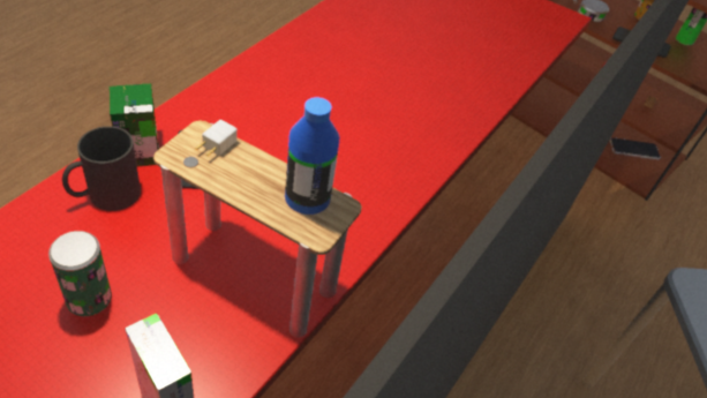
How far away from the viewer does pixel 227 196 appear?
82.5 centimetres

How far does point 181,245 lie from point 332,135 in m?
0.351

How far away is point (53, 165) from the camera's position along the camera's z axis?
1939mm

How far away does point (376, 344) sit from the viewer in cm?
167.6

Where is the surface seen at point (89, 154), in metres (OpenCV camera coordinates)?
(-0.433, -0.074, 1.034)

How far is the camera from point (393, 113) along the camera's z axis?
131.3 centimetres

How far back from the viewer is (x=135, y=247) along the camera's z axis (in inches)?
39.70

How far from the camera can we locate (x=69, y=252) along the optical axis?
84.1cm

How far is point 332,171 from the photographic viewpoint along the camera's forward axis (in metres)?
0.786

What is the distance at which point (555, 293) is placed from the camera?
1866 millimetres

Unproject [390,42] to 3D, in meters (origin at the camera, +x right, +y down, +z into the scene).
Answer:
(0.083, -0.357, 1.484)

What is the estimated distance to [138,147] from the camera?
3.581ft

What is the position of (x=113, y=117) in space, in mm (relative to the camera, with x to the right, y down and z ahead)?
(-391, -134, 1031)

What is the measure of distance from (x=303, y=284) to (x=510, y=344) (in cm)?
104.3
